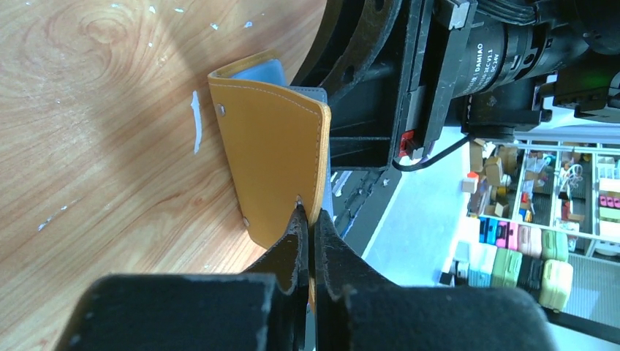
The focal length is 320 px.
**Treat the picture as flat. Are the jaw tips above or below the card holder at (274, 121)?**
Below

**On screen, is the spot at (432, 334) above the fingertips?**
Nope

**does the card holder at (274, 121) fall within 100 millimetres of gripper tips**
Yep

